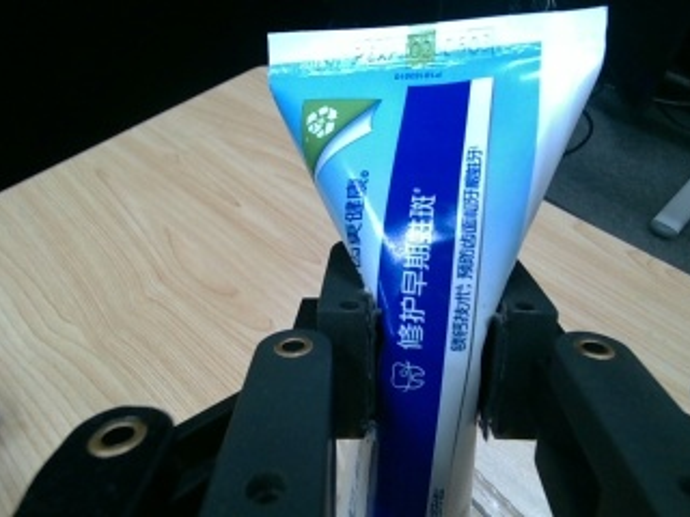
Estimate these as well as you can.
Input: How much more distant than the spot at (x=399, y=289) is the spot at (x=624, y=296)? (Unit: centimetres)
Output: 24.3
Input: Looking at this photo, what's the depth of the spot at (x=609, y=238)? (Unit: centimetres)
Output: 36.0
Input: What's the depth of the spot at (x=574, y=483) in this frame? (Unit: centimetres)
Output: 6.2
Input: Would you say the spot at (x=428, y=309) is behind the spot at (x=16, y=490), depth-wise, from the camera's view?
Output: No
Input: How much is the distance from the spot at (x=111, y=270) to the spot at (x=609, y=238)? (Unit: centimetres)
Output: 39.0
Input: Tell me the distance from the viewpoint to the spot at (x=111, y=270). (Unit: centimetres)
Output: 37.0
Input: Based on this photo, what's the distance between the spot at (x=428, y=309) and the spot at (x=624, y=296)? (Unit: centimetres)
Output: 30.8
